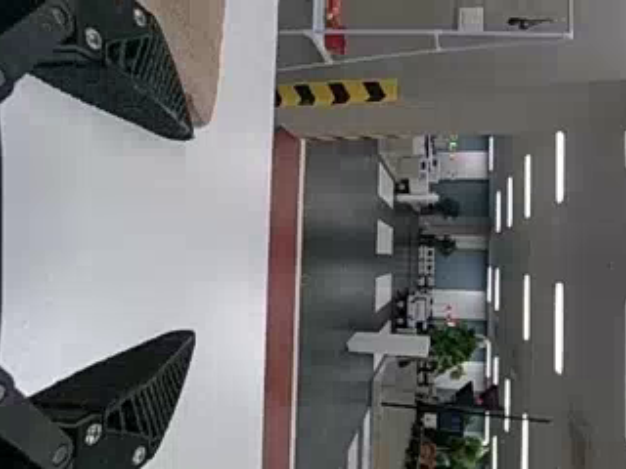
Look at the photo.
Depth to point 220,280, please. Use feet. Return JSON.
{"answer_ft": 1.6}
what depth is point 341,354 at
Use feet. Return JSON.
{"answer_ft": 14.9}
Quick one: point 278,135 or point 574,448, which is farther out from the camera? Return JSON.
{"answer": "point 574,448"}
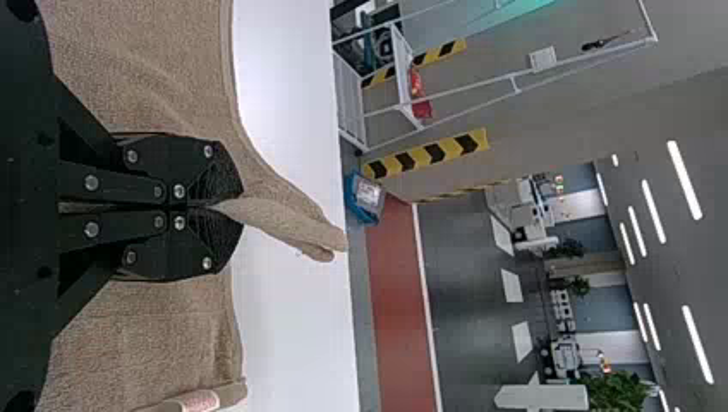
Depth to point 486,337, please. Use feet. Return JSON.
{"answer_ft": 14.4}
what depth is point 665,277 at
Use feet. Return JSON.
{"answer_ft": 23.3}
Quick one: point 684,191 or point 644,107, which is farther out from the camera? Return JSON.
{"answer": "point 684,191"}
